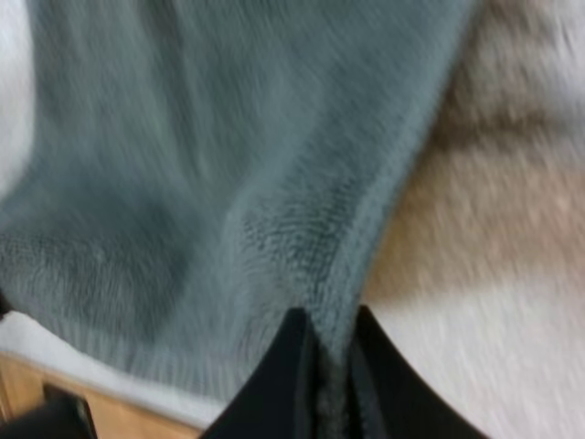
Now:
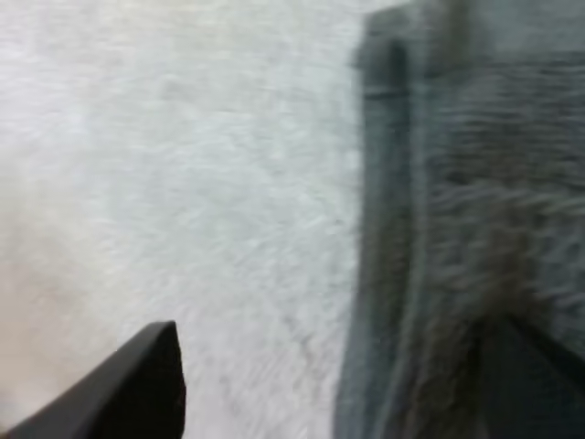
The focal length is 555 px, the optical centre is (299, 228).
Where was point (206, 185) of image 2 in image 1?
out of view
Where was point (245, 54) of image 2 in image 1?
out of view
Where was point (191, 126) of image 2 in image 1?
out of view
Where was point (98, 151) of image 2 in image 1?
out of view
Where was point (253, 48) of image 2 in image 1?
out of view
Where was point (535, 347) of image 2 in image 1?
on the gripper
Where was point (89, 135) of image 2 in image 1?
out of view
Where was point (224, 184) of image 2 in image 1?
out of view
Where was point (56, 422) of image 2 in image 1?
on the gripper
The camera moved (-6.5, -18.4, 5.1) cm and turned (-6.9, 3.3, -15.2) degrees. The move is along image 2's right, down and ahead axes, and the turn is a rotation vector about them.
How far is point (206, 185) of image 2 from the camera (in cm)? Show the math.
In image 1: out of view, so can't triangulate
Depth by eye ≈ 21.2 cm
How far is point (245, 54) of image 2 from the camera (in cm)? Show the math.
In image 1: out of view, so can't triangulate
Depth by eye ≈ 18.6 cm
